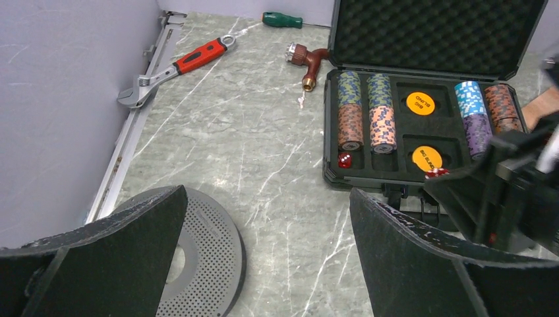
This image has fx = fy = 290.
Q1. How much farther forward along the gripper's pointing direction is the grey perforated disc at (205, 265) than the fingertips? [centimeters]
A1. 4.2 centimeters

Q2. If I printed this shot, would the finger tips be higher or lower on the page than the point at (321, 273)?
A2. higher

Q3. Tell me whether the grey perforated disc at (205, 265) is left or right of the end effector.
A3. left

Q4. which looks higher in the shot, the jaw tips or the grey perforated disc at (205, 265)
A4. the jaw tips

